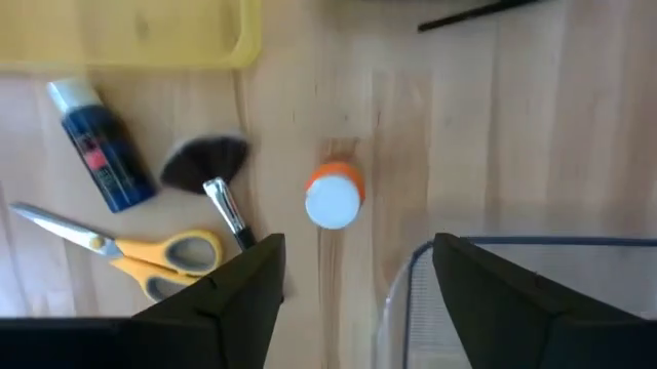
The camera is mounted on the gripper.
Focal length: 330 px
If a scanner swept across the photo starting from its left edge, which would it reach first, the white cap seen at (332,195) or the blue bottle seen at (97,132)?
the blue bottle
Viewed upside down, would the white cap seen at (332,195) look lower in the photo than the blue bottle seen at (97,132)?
no
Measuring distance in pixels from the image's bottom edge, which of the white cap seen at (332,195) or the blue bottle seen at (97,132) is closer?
the white cap
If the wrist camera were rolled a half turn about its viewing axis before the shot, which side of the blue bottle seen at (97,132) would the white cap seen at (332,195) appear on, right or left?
left
